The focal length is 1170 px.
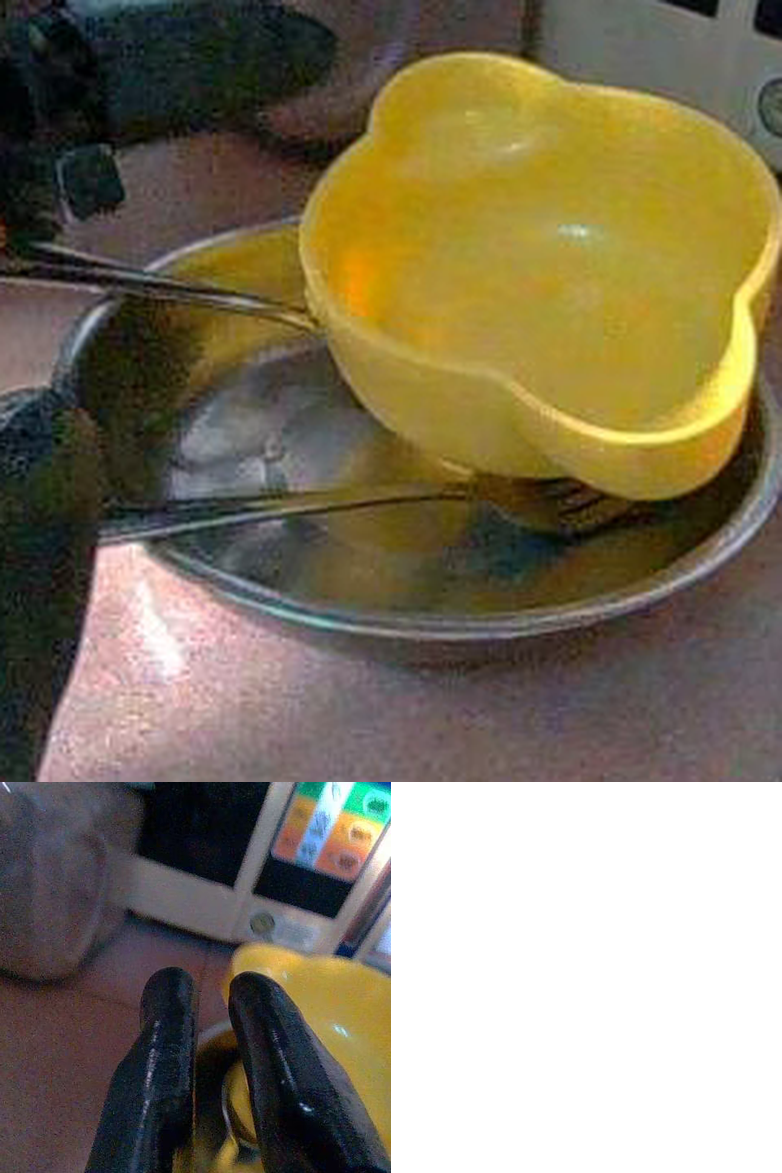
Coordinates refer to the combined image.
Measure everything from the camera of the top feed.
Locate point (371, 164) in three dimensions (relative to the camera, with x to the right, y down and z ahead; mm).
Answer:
(-5, -56, 285)

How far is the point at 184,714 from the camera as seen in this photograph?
0.219m

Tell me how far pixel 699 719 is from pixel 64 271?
15.7cm

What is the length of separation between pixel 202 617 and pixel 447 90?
0.487 ft

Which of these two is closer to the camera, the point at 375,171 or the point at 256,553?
the point at 256,553

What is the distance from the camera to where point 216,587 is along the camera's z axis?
23.1cm

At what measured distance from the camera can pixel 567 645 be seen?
236 mm

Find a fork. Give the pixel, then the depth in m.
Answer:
[360,505], 0.258 m

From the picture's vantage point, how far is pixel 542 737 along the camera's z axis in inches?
8.55

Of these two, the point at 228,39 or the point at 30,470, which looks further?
the point at 228,39

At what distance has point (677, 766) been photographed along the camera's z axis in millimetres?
212

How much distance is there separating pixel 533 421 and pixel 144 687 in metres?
0.091

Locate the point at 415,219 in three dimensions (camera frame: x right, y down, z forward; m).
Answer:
(0.006, -0.043, 0.294)

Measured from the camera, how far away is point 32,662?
0.083 meters

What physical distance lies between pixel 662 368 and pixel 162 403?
4.66 inches

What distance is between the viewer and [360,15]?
384 millimetres

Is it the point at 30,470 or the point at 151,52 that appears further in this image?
the point at 151,52

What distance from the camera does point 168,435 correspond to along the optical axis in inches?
10.87
